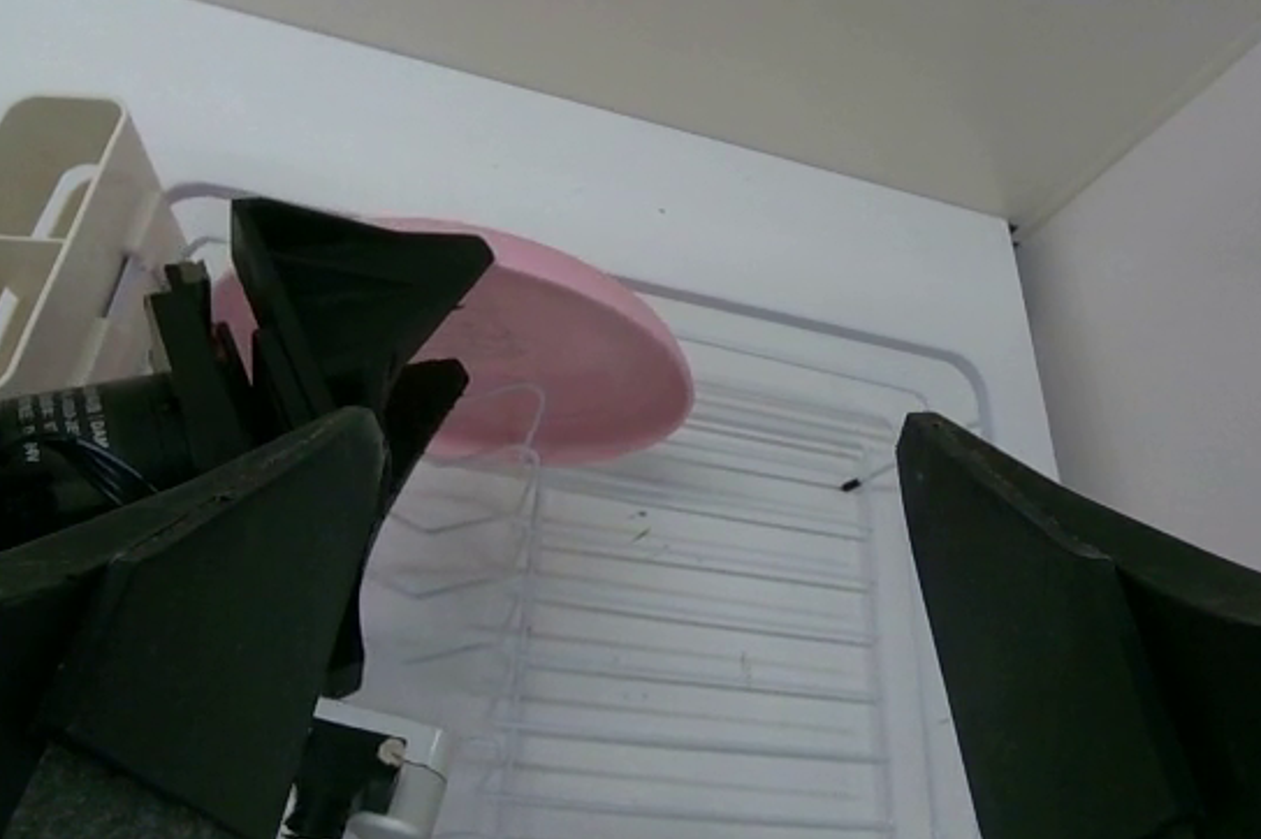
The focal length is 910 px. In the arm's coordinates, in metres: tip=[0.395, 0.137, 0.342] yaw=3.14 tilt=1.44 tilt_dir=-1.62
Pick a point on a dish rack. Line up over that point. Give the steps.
Dish rack: pixel (837, 645)
Spot straight below the gripper: (443, 715)
Offset right in the image: about 0.205 m
Offset up in the image: about 0.045 m
Image right, in the arm's axes = (cos(yaw), sin(yaw)) = (cos(3.14), sin(3.14)) = (-1.000, 0.002)
Image up, in the arm's axes = (-sin(yaw), cos(yaw)) = (-0.002, -1.000)
Move = offset right * image right + offset up * image up = 0.205 * (-1.000, 0.002) + 0.045 * (-0.002, -1.000) = (-0.205, -0.045) m
Target = tip + move = (0.395, 0.137) + (-0.205, -0.045) = (0.190, 0.092) m
Distance to move = sqrt((-0.205)^2 + (-0.045)^2) = 0.210 m
Lined up before the move (within 0.02 m)? 0.210 >= 0.02, so no
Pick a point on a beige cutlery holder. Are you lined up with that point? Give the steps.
Beige cutlery holder: pixel (26, 239)
Spot straight below the gripper: (443, 715)
Offset right in the image: about -0.175 m
Offset up in the image: about 0.127 m
Image right, in the arm's axes = (cos(yaw), sin(yaw)) = (cos(3.14), sin(3.14)) = (-1.000, 0.002)
Image up, in the arm's axes = (-sin(yaw), cos(yaw)) = (-0.002, -1.000)
Move = offset right * image right + offset up * image up = -0.175 * (-1.000, 0.002) + 0.127 * (-0.002, -1.000) = (0.175, -0.127) m
Target = tip + move = (0.395, 0.137) + (0.175, -0.127) = (0.570, 0.010) m
Distance to move = sqrt(0.175^2 + (-0.127)^2) = 0.216 m
Lined up (within 0.02 m)? 0.216 >= 0.02, so no
